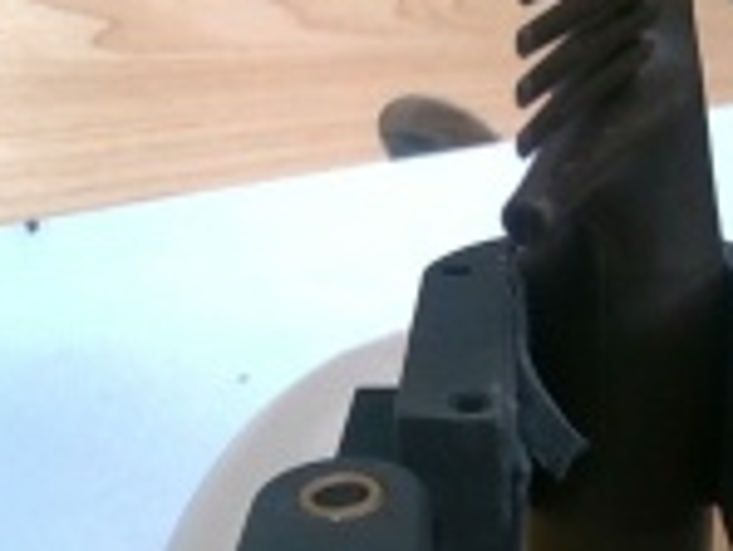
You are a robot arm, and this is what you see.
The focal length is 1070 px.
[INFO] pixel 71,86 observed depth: 311mm.
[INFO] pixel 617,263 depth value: 95mm.
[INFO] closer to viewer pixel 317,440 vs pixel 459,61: Pixel 317,440.
